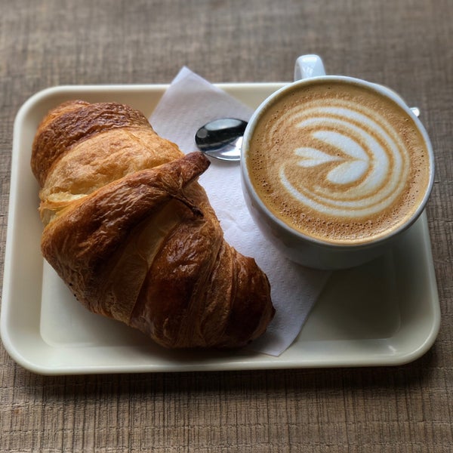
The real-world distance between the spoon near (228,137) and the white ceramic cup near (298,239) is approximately 102 mm.
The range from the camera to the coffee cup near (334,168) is 425 mm.
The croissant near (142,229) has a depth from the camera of 417 mm.
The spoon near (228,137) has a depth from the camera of 493 mm.
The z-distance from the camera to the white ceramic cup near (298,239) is 415 mm.
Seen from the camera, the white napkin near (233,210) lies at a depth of 474 mm.
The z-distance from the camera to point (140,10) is 566 mm.
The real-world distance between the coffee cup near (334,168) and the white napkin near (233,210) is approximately 73 mm.
